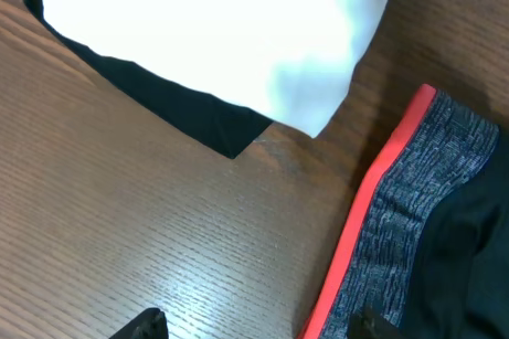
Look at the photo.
If I rotate the picture 270 degrees clockwise, is the gripper below or above the red strip at pixel <414, 115>? Answer: below
If the red strip at pixel <414, 115> were pushed a little toward the left edge of the frame, would it get farther from the centre? Answer: no
